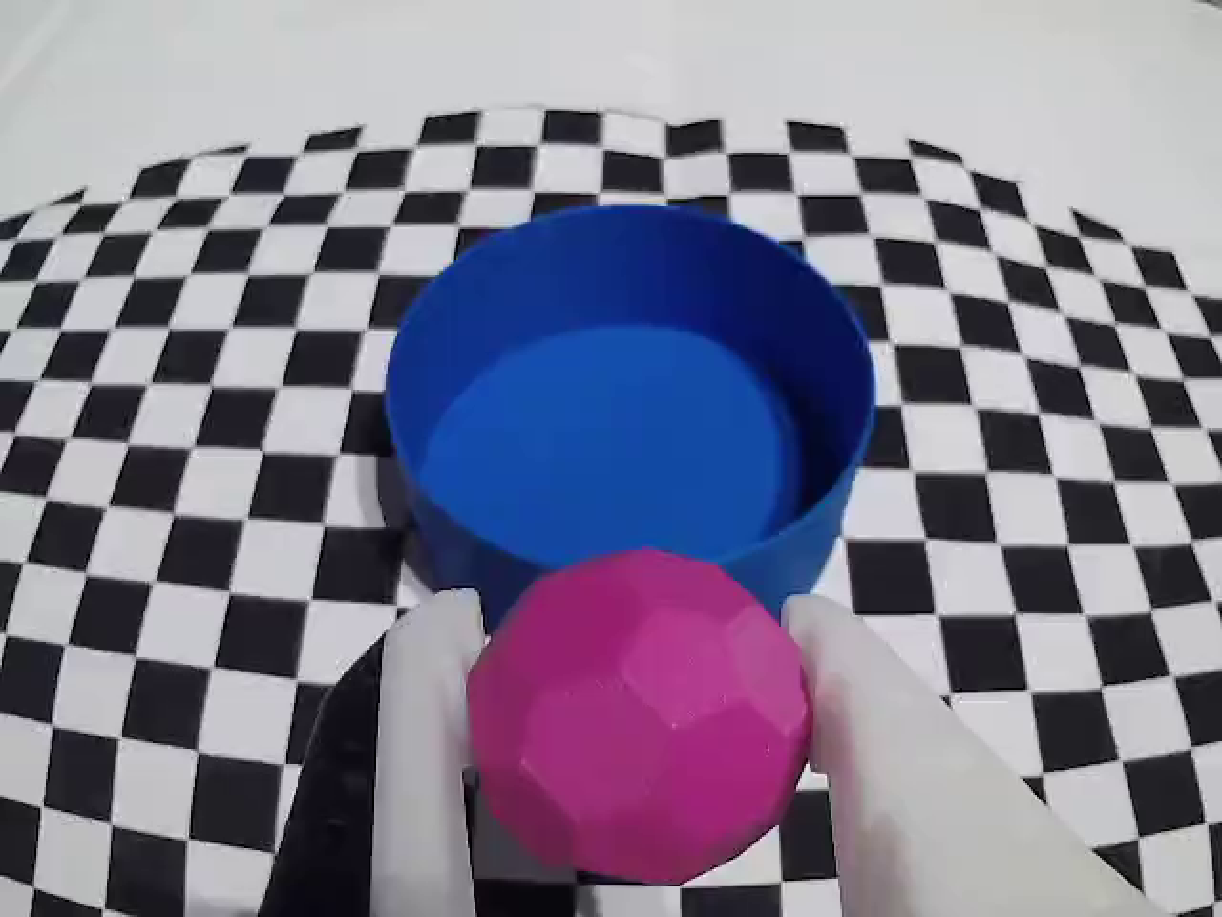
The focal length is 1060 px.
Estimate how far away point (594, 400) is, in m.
0.257
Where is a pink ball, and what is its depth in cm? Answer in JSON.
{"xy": [638, 698], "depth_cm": 9.3}
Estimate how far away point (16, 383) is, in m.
0.243
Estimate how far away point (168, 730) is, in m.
0.190
